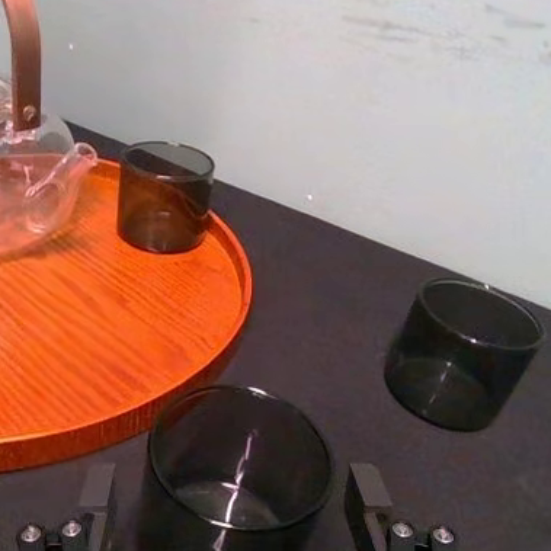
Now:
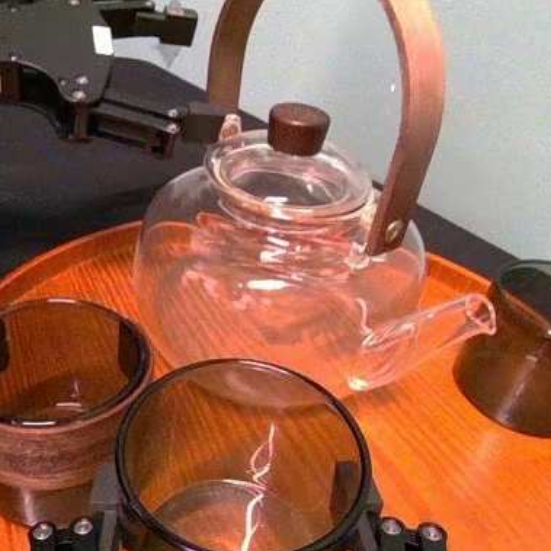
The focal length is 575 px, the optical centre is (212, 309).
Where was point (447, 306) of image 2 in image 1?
[71, 156]
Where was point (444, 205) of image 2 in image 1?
[129, 134]
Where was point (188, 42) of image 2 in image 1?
out of view
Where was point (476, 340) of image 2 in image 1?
[123, 199]
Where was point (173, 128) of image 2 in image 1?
out of view
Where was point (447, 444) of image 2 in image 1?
[110, 266]
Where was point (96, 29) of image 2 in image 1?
out of view
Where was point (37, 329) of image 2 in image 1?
out of view
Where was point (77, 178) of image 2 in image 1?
out of view
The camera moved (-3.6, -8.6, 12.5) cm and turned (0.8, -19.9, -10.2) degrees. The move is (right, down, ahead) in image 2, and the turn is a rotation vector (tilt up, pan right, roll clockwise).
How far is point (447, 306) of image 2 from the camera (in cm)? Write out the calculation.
Match in image 1: (71, 156)
Lens distortion: small
Corrected for the turn = (71, 156) rotated by (-0.8, 19.9, 10.2) degrees = (301, 162)
Parallax in x = 301 - 447 = -146 px
Pixels from centre = 301 - 212 = 89 px
Depth = (focal length · move right - pixels from centre · move ahead) / parallax = (575 · (-3.6) - 89 · 12.5) / (-146) = (-2070 - 1112.5) / (-146) = -3182.5 / (-146) = 21.8 cm
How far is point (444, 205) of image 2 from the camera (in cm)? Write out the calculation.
Match in image 1: (129, 134)
Lens distortion: small
Corrected for the turn = (129, 134) rotated by (-0.8, 19.9, 10.2) degrees = (362, 145)
Parallax in x = 362 - 444 = -82 px
Pixels from centre = 362 - 212 = 150 px
Depth = (focal length · move right - pixels from centre · move ahead) / parallax = (575 · (-3.6) - 150 · 12.5) / (-82) = (-2070 - 1875) / (-82) = -3945 / (-82) = 48.1 cm
